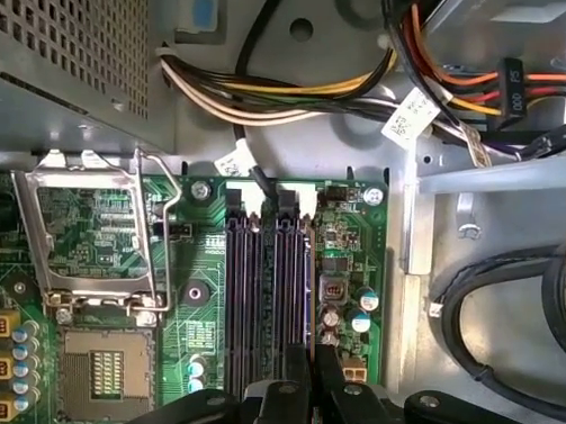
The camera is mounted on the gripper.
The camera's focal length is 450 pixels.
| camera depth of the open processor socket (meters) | 0.19 |
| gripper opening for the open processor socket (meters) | 0.04 |
